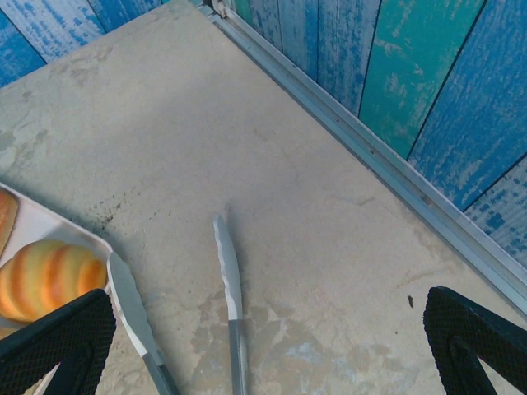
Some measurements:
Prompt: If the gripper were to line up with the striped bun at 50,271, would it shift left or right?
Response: left

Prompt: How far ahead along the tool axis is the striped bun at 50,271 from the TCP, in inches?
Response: 5 in

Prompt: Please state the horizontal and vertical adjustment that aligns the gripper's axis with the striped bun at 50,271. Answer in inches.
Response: left by 7 in / down by 4 in

